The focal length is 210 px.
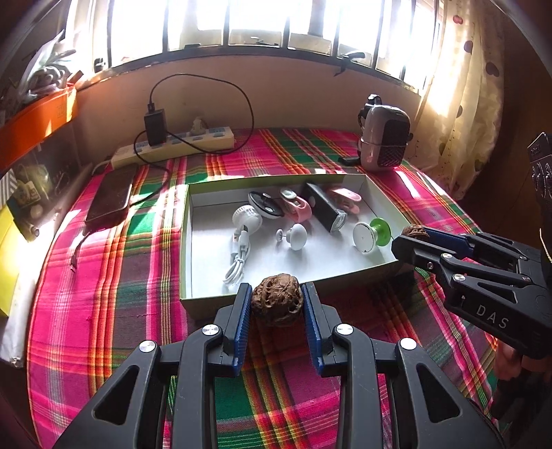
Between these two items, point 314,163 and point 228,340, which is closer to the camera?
point 228,340

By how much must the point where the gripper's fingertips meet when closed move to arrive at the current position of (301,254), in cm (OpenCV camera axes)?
(2.6, -1.5, 8.4)

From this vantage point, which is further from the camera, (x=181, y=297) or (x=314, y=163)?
(x=314, y=163)

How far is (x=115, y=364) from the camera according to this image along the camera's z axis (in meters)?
0.114

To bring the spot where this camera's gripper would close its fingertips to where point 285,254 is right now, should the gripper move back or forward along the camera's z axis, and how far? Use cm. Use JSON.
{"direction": "forward", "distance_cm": 8.1}

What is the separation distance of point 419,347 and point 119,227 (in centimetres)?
30.4

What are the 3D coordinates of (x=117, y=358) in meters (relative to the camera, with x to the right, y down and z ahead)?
(-0.133, 0.104, 0.118)

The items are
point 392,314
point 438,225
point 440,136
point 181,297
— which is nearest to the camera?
point 181,297

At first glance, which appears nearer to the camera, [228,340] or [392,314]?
[228,340]

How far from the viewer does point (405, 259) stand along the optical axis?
0.452ft

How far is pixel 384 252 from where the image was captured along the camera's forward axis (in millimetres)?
224

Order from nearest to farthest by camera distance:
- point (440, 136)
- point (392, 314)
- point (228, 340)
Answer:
point (228, 340) → point (392, 314) → point (440, 136)

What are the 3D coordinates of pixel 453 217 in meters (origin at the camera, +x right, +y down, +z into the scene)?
(0.344, -0.033, 0.304)

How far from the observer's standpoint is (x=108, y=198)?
24.0 cm

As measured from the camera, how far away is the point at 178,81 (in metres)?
0.346

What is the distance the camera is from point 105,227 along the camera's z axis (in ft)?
0.704

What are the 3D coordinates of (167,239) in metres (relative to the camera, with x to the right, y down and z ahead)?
(-0.120, 0.005, 0.213)

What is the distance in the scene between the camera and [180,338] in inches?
5.64

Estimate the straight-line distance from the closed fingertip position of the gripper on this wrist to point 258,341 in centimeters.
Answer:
5.4

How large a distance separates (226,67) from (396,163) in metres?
0.426

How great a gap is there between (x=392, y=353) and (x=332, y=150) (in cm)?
43.8

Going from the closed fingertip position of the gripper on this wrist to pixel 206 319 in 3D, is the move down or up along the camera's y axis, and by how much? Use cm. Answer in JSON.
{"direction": "down", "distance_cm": 3.5}

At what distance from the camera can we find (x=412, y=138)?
634 millimetres

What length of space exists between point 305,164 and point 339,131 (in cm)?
28.6

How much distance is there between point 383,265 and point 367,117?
0.281 m

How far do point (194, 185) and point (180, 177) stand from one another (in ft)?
0.326

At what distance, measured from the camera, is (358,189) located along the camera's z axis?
0.970 ft
